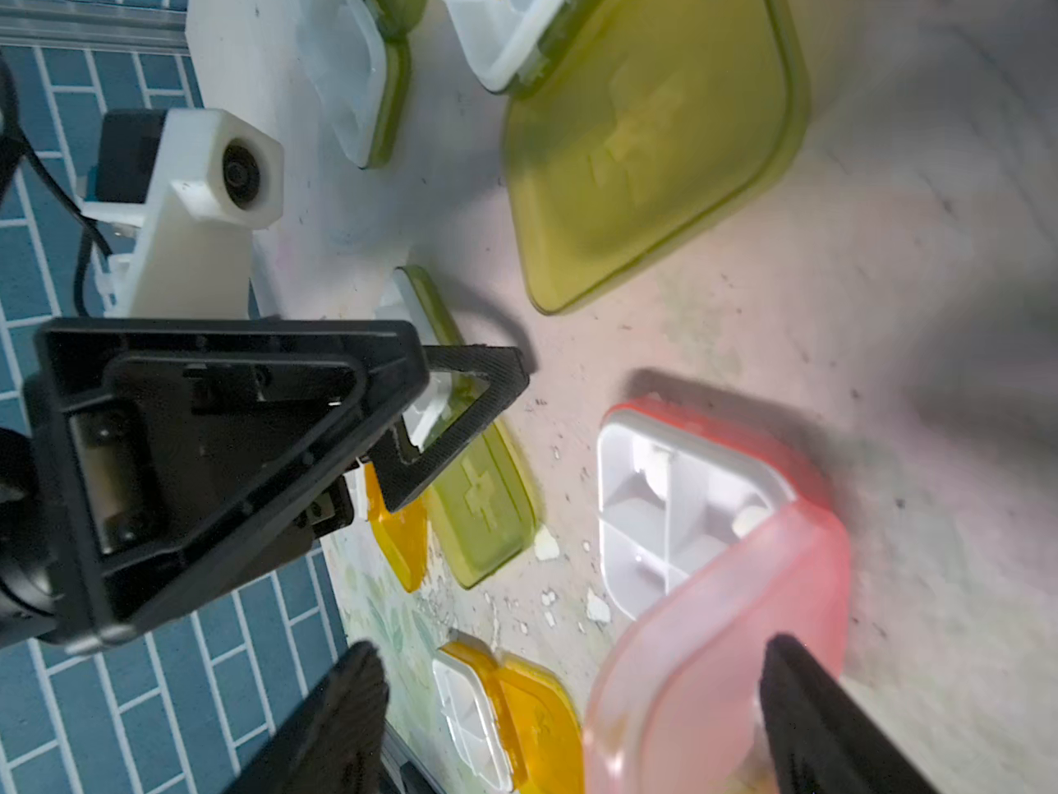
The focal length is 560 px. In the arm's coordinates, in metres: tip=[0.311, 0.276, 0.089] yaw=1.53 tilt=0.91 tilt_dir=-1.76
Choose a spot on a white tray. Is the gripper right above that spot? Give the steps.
White tray: pixel (339, 43)
Going straight down, the gripper lands at: (762, 517)
Offset right in the picture: about -0.230 m
Offset up in the picture: about 0.114 m
Picture right, in the arm's axes = (cos(yaw), sin(yaw)) = (cos(1.53), sin(1.53)) = (0.041, 0.999)
Picture up, in the arm's axes = (-sin(yaw), cos(yaw)) = (-0.999, 0.041)
Move = offset right * picture right + offset up * picture up = -0.230 * (0.041, 0.999) + 0.114 * (-0.999, 0.041) = (-0.123, -0.225) m
Target = tip + move = (0.311, 0.276) + (-0.123, -0.225) = (0.188, 0.051) m
Length of the move = sqrt((-0.123)^2 + (-0.225)^2) = 0.256 m
Lined up (within 0.02 m)? 0.256 >= 0.02, so no
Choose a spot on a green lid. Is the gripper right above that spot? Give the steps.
Green lid: pixel (657, 122)
Going straight down, the gripper lands at: (762, 517)
Offset right in the picture: about -0.048 m
Offset up in the picture: about 0.081 m
Picture right, in the arm's axes = (cos(yaw), sin(yaw)) = (cos(1.53), sin(1.53)) = (0.041, 0.999)
Picture up, in the arm's axes = (-sin(yaw), cos(yaw)) = (-0.999, 0.041)
Move = offset right * picture right + offset up * picture up = -0.048 * (0.041, 0.999) + 0.081 * (-0.999, 0.041) = (-0.083, -0.045) m
Target = tip + move = (0.311, 0.276) + (-0.083, -0.045) = (0.228, 0.231) m
Length of the move = sqrt((-0.083)^2 + (-0.045)^2) = 0.094 m
Lined up (within 0.02 m)? 0.094 >= 0.02, so no
